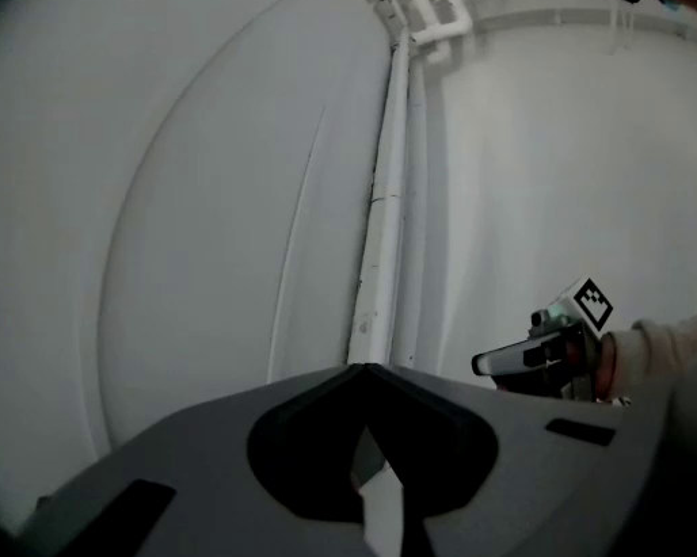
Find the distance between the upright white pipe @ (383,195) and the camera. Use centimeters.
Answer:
about 55.3 centimeters
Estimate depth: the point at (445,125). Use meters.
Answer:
about 0.962 meters
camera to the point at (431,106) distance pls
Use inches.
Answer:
about 40.4 inches
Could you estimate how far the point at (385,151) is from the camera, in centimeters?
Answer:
about 58.4 centimeters
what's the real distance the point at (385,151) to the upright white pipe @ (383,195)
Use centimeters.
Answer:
about 17.8 centimeters
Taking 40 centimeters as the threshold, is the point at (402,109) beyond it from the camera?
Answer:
yes
